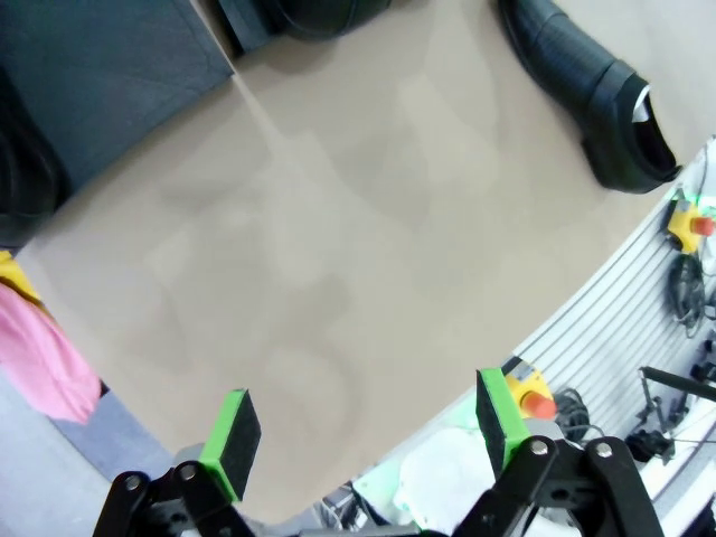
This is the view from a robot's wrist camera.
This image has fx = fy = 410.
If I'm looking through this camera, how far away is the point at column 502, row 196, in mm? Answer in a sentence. The point at column 502, row 196 sits 379 mm from the camera.
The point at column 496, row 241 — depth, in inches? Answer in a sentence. In this image, the depth of the point at column 496, row 241 is roughly 15 in.
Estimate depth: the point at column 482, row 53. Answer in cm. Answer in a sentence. In camera coordinates, the point at column 482, row 53 has a depth of 35 cm.
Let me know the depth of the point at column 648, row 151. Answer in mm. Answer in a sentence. The distance from the camera to the point at column 648, row 151 is 331 mm.
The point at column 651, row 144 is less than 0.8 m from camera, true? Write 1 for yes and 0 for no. 1
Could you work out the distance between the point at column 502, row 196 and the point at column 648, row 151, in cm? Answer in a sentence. The distance of the point at column 502, row 196 from the point at column 648, row 151 is about 17 cm.
